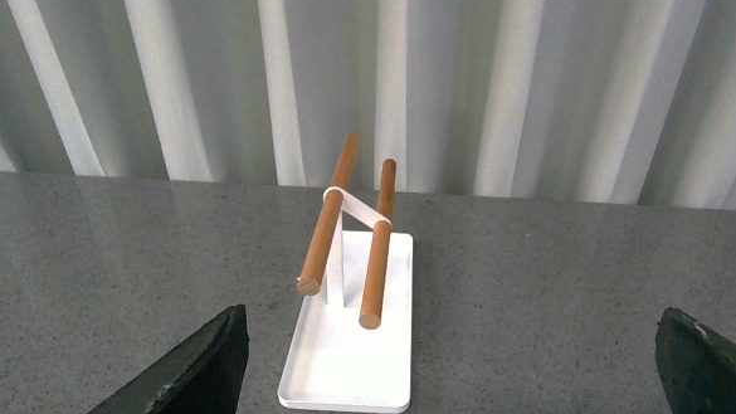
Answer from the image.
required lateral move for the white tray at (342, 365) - left
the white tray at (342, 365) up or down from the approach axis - down
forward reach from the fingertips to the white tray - 23.9 cm
